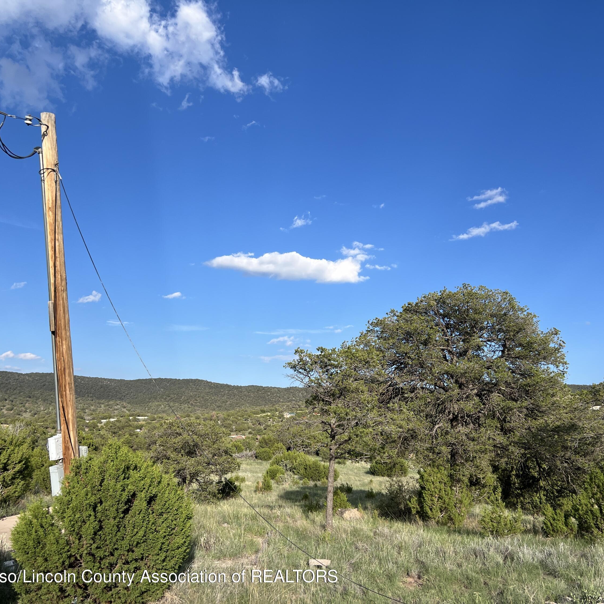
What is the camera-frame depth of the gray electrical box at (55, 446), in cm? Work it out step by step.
Edge pixels: (54, 435), (55, 460)
Physical size across the line of sight ≈ 34.6 cm
Size in the image = √((55 - 54)² + (460 - 435)²) = 25 px
Focal length ≈ 400 px
Distance = focal length · physical size / size in the image = 400 · 34.6 / 25 = 553.6 cm
